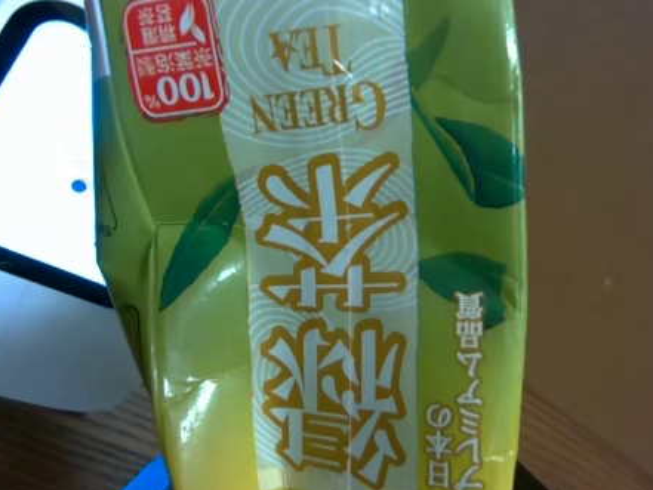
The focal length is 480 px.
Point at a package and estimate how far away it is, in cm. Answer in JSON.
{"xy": [308, 147], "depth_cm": 6.3}
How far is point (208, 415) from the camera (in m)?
0.066
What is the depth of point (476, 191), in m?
0.061
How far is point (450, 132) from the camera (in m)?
0.061
